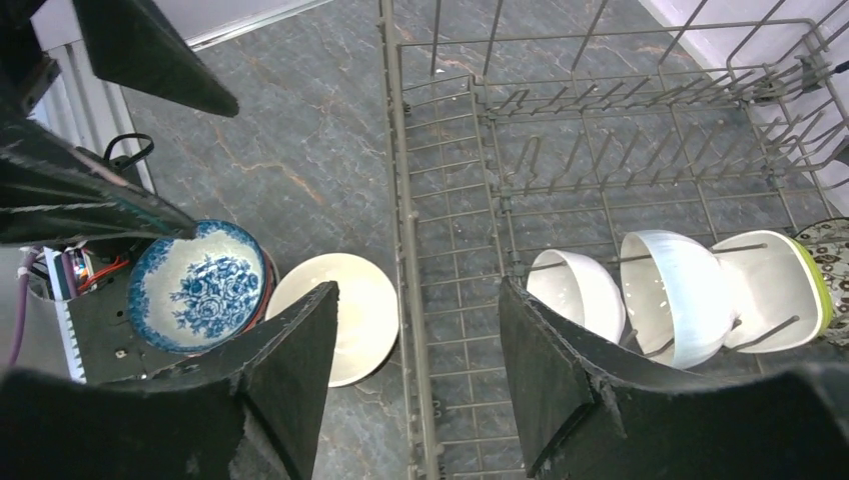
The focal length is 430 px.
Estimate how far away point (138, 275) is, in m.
0.373
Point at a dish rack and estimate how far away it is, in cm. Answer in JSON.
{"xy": [570, 139], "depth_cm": 53.6}
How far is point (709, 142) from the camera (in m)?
0.513
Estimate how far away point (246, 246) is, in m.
0.396
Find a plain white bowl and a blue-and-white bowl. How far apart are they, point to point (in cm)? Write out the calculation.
Plain white bowl: at (597, 312), depth ≈ 33.6 cm
Blue-and-white bowl: at (195, 277), depth ≈ 41.2 cm
Difference across the image ≈ 35.4 cm
Depth difference = 41.2 − 33.6 = 7.6 cm
Straight-line distance = √(difference across the image² + depth difference²) = √(35.4² + 7.6²) = 36.2 cm
